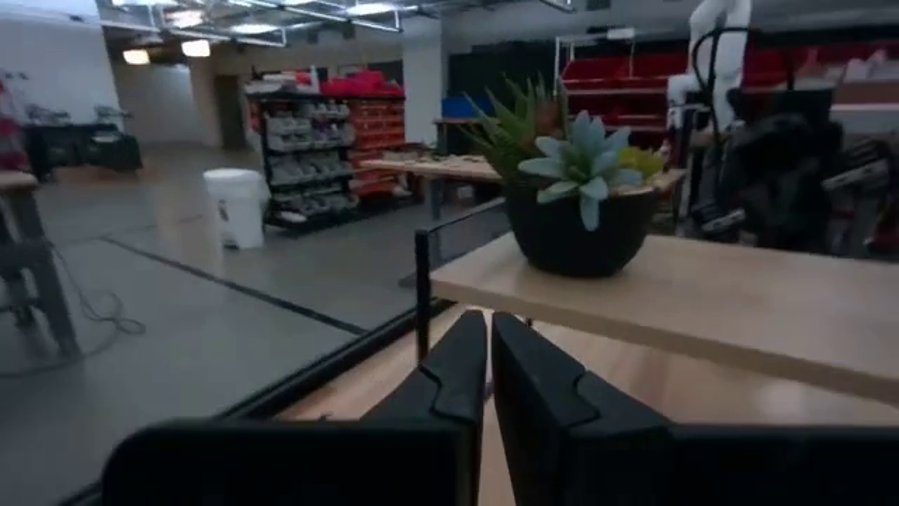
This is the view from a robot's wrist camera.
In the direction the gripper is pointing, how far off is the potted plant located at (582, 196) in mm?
153 millimetres
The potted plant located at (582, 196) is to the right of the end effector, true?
yep
